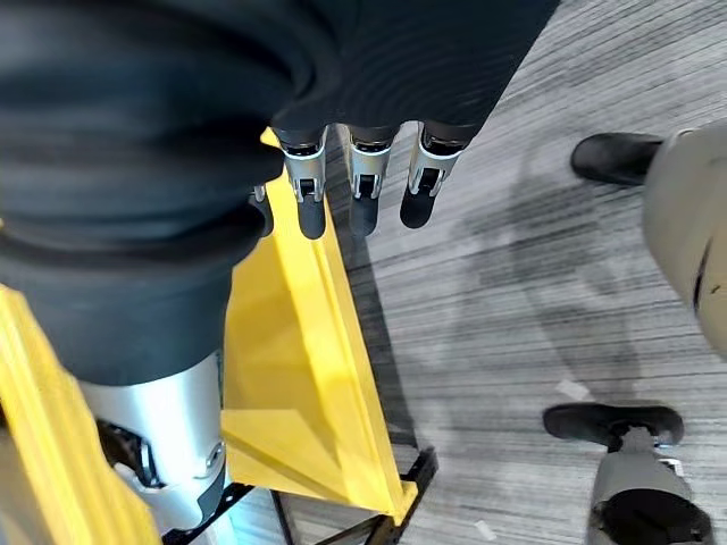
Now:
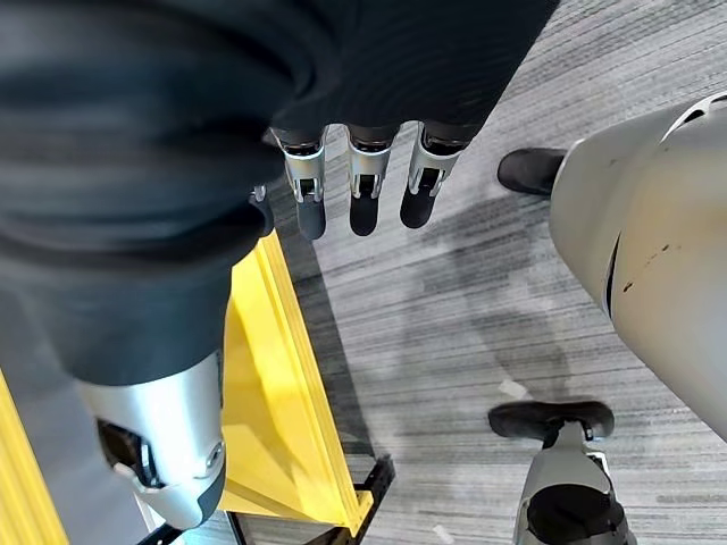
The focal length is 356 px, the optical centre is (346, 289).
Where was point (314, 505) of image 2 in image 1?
[358, 490]
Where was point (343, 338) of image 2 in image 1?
[390, 329]
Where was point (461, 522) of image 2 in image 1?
[505, 520]
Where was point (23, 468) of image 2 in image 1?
hidden
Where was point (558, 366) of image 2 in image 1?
[625, 367]
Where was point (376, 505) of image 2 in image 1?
[420, 497]
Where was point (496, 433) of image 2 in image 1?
[551, 433]
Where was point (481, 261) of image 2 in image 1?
[545, 254]
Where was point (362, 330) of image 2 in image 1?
[411, 322]
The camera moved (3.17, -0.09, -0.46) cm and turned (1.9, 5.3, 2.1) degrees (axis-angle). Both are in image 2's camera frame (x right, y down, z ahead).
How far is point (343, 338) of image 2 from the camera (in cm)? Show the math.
Match in image 1: (390, 329)
Lens distortion: small
Without the rotation = (390, 329) rotated by (-1.9, -5.3, -2.1) degrees = (359, 340)
Disparity in x = 359 − 343 = 16 px
Pixels from centre = 359 − 346 = 13 px
Depth = (focal length × move right − pixels from centre × move ahead) / disparity = (356 × 3.17 − 13 × (-0.46)) / 16 = (1128.52 − (-5.98)) / 16 = 1134.5 / 16 = 70.9 cm
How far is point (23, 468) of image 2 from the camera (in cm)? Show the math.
Match in image 1: hidden, so can't triangulate
Depth ≈ 22.2 cm
